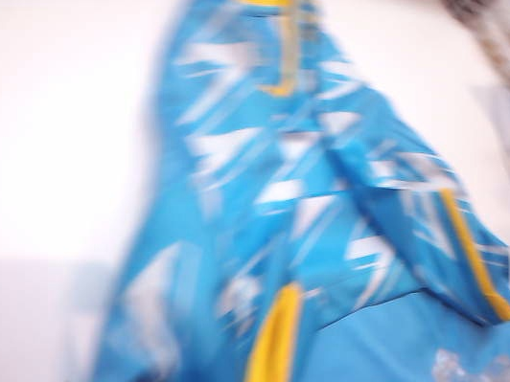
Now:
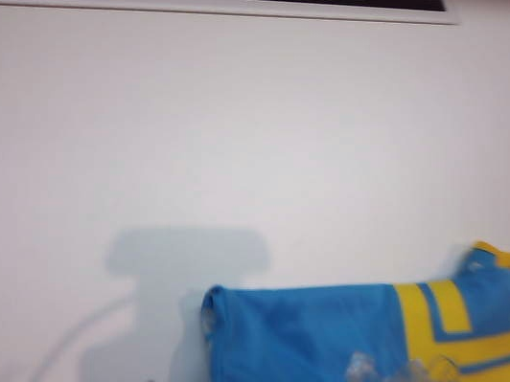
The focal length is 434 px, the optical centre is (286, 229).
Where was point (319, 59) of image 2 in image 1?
out of view
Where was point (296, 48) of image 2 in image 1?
out of view
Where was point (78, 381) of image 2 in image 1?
out of view
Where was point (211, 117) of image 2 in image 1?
out of view
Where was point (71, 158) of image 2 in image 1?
out of view
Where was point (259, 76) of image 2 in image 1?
out of view
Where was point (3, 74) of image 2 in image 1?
out of view
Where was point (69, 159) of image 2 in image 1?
out of view
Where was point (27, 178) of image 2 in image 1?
out of view
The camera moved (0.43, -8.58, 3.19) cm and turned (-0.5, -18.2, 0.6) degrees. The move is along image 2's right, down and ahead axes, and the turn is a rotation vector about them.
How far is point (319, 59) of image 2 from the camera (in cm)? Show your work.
Match in image 1: out of view, so can't triangulate
Depth ≈ 33.0 cm
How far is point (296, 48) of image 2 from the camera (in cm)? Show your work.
Match in image 1: out of view, so can't triangulate
Depth ≈ 32.6 cm
